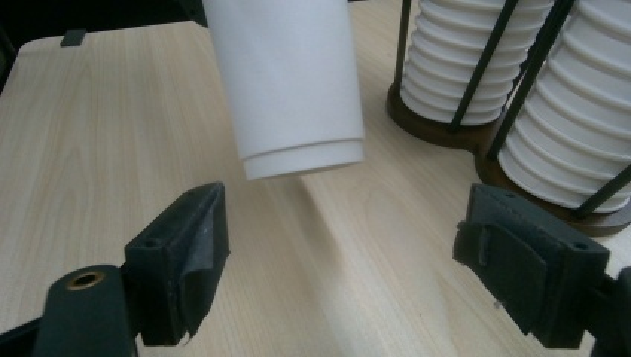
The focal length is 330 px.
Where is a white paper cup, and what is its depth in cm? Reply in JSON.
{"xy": [282, 40], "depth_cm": 12.6}
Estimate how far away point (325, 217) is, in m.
0.21
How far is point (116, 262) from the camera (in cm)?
18.2
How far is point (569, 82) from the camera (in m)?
0.17
